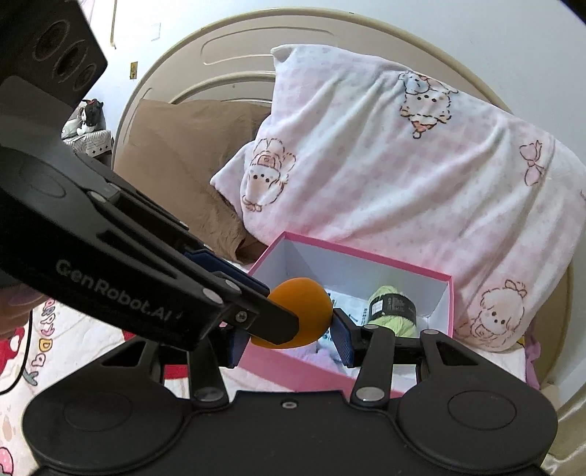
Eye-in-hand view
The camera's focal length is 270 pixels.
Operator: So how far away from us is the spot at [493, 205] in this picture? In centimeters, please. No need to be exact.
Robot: The depth is 31 cm.
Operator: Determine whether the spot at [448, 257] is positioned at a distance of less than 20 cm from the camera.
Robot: No.
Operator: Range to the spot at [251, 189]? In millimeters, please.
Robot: About 485 mm.
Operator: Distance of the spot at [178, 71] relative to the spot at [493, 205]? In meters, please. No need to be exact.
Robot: They're about 0.88 m apart.
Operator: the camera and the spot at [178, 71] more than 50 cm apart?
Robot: Yes.
